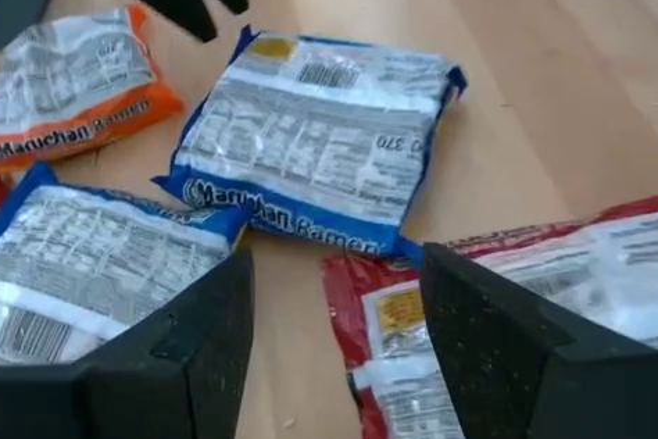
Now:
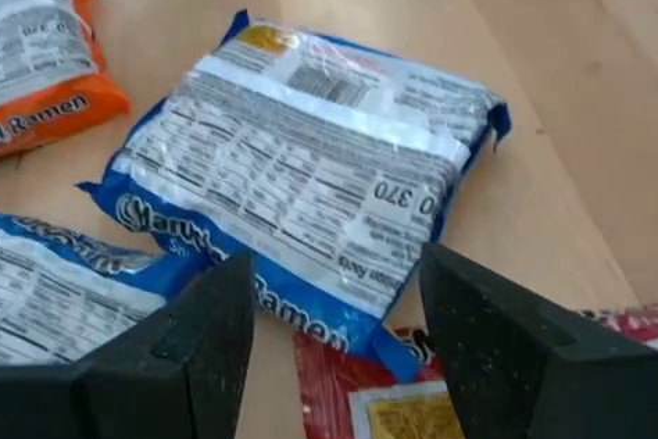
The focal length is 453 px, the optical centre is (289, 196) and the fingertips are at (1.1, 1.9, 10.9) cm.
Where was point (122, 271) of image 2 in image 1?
[192, 221]
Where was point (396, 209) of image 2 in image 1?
[394, 152]
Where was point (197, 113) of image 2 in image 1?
[233, 110]
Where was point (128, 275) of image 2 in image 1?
[197, 223]
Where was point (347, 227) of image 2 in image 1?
[361, 171]
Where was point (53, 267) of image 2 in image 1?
[142, 220]
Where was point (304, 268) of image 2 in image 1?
[336, 204]
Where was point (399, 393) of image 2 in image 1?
[413, 287]
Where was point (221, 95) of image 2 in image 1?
[249, 94]
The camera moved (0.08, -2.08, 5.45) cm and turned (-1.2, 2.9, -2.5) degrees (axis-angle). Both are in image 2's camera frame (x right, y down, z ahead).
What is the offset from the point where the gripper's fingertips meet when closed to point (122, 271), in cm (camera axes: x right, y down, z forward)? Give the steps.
In image 1: (192, 221)
Lens distortion: small
Corrected for the turn = (192, 221) rotated by (1.2, -2.9, 2.5) degrees = (167, 207)
Shift in y = 207 - 271 = -64 px
Pixels from centre = 207 - 196 = 11 px
Depth = (focal length × move down - pixels from centre × move ahead) / shift = (453 × (-2.08) - 11 × 5.45) / (-64) = (-942.24 - 59.95) / (-64) = -1002.19 / (-64) = 15.7 cm
Right of the camera = (x - centre x) × depth / focal length = (122 - 289) × 15.7 / 453 = -5.8 cm
Down from the camera = (y - centre y) × depth / focal length = (271 - 196) × 15.7 / 453 = 2.6 cm
From the fingertips = (right, down, depth) - fingertips = (-5.8, 2.6, 15.7) - (1.1, 1.9, 10.9) = (-6.9, 0.7, 4.8) cm
Between the fingers? no
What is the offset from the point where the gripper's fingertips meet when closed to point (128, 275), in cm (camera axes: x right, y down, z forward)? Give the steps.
In image 1: (197, 223)
Lens distortion: small
Corrected for the turn = (197, 223) rotated by (1.2, -2.9, 2.5) degrees = (172, 209)
Shift in y = 209 - 275 = -66 px
Pixels from centre = 209 - 196 = 13 px
Depth = (focal length × move down - pixels from centre × move ahead) / shift = (453 × (-2.08) - 13 × 5.45) / (-66) = (-942.24 - 70.85) / (-66) = -1013.09 / (-66) = 15.3 cm
Right of the camera = (x - centre x) × depth / focal length = (128 - 289) × 15.3 / 453 = -5.4 cm
Down from the camera = (y - centre y) × depth / focal length = (275 - 196) × 15.3 / 453 = 2.7 cm
From the fingertips = (right, down, depth) - fingertips = (-5.4, 2.7, 15.3) - (1.1, 1.9, 10.9) = (-6.5, 0.8, 4.4) cm
Between the fingers? no
